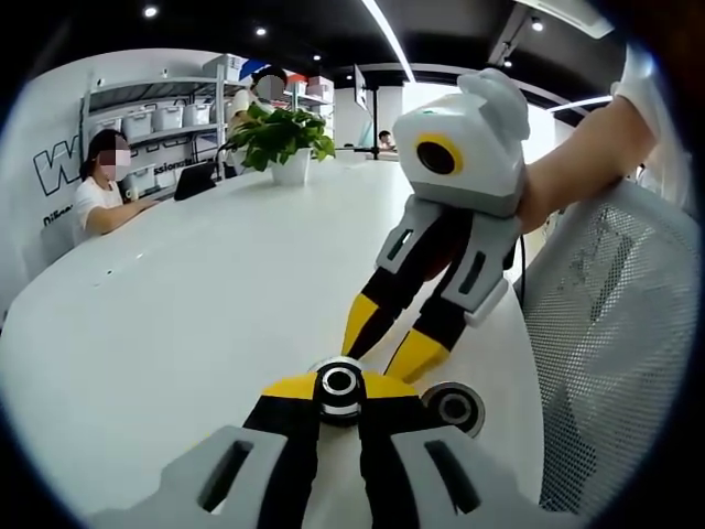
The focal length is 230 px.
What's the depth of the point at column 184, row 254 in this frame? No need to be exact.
Approx. 31 cm.
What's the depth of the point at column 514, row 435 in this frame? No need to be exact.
Approx. 9 cm.
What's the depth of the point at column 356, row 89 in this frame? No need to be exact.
Approx. 153 cm.
